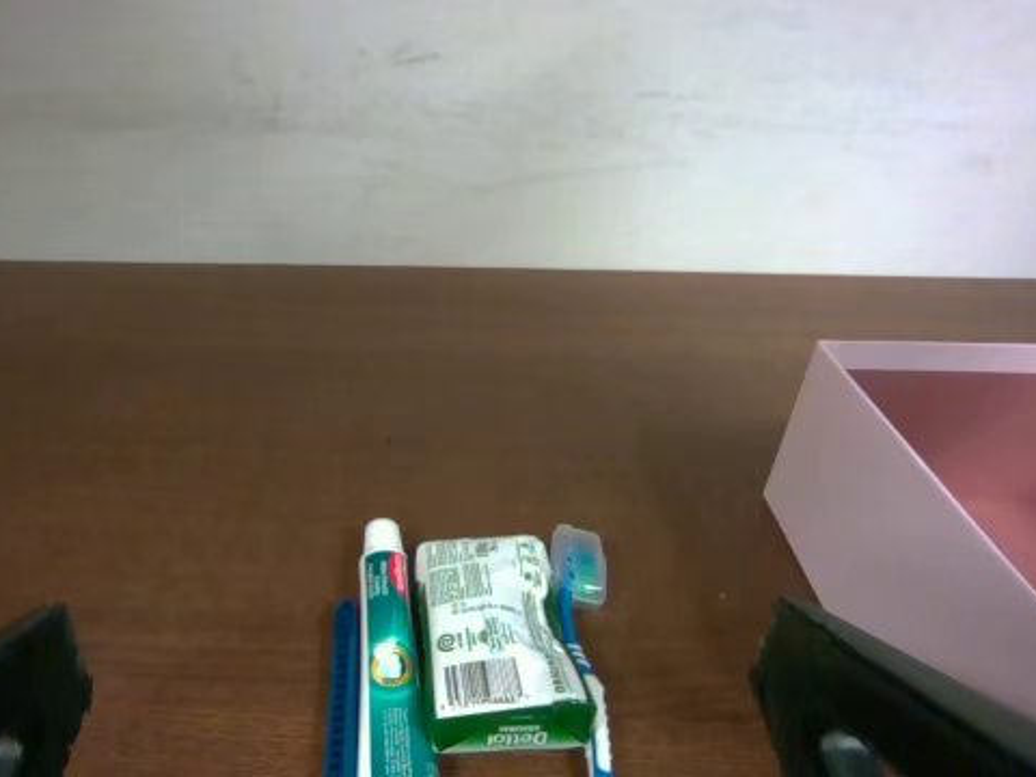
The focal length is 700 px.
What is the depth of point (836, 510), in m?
0.301
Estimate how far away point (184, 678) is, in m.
0.277
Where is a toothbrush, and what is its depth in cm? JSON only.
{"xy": [577, 547], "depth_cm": 32.0}
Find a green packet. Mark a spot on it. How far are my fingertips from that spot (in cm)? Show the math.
Where the fingertips would meet: at (419, 638), depth: about 9.5 cm
Green packet: at (508, 702), depth: about 23.4 cm
Ahead = object depth - fingertip depth = 23.4 - 9.5 = 13.9 cm
Right of the fingertips: about 2.8 cm
Down from the fingertips: about 7.1 cm
Total distance = sqrt(ahead^2 + right^2 + down^2) = sqrt(13.9^2 + 2.8^2 + 7.1^2) = 15.9 cm
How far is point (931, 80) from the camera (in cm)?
52.6
